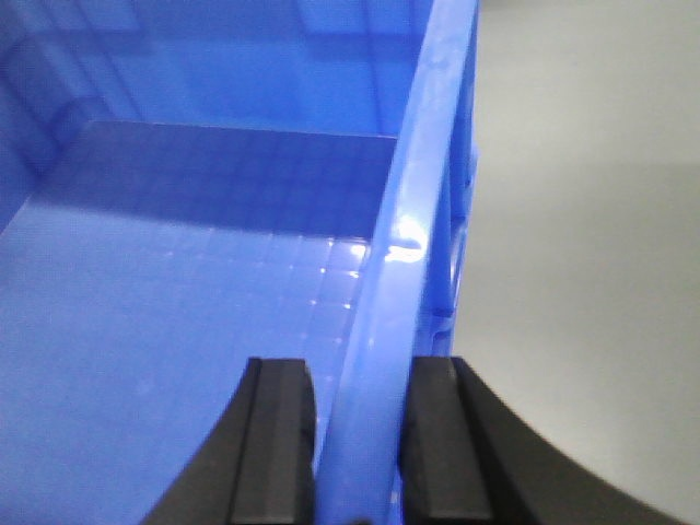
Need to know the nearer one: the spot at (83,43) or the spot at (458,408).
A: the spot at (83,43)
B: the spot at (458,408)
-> B: the spot at (458,408)
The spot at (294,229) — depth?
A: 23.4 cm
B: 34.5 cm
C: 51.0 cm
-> B: 34.5 cm
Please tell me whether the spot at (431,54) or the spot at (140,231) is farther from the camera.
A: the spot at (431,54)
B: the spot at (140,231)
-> B: the spot at (140,231)
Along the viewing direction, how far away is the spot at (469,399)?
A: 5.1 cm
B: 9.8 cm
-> B: 9.8 cm
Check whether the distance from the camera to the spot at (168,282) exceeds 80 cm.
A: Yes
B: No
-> B: No
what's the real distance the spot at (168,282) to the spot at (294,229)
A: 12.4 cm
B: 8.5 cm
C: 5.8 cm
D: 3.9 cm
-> B: 8.5 cm
